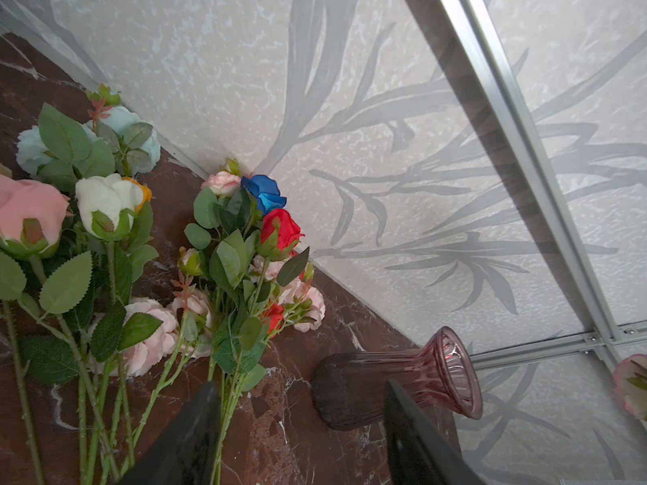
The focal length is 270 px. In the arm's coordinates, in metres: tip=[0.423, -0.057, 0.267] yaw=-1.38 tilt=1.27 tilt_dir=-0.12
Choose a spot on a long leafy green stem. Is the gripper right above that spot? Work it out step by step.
Long leafy green stem: pixel (20, 369)
Going straight down, the gripper lands at: (99, 445)
Gap right in the picture ~ -0.070 m
Gap up in the picture ~ 0.045 m
Picture right, in the arm's axes = (cos(yaw), sin(yaw)) = (cos(-1.38), sin(-1.38)) = (0.190, -0.982)
Picture up, in the arm's axes = (-sin(yaw), cos(yaw)) = (0.982, 0.190)
Move = gap right * picture right + gap up * picture up = -0.070 * (0.190, -0.982) + 0.045 * (0.982, 0.190) = (0.031, 0.077) m
New position = tip + move = (0.423, -0.057) + (0.031, 0.077) = (0.454, 0.020) m
Distance to move = sqrt(0.031**2 + 0.077**2) = 0.083 m
Lined up (within 0.02 m)? 0.083 >= 0.02, so no
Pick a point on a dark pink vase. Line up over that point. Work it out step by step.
Dark pink vase: pixel (435, 374)
Going straight down, the gripper lands at: (99, 445)
Gap right in the picture ~ 0.274 m
Gap up in the picture ~ 0.063 m
Picture right, in the arm's axes = (cos(yaw), sin(yaw)) = (cos(-1.38), sin(-1.38)) = (0.190, -0.982)
Picture up, in the arm's axes = (-sin(yaw), cos(yaw)) = (0.982, 0.190)
Move = gap right * picture right + gap up * picture up = 0.274 * (0.190, -0.982) + 0.063 * (0.982, 0.190) = (0.114, -0.257) m
New position = tip + move = (0.423, -0.057) + (0.114, -0.257) = (0.537, -0.314) m
Distance to move = sqrt(0.114**2 + (-0.257)**2) = 0.281 m
Lined up before the move (within 0.02 m)? 0.281 >= 0.02, so no
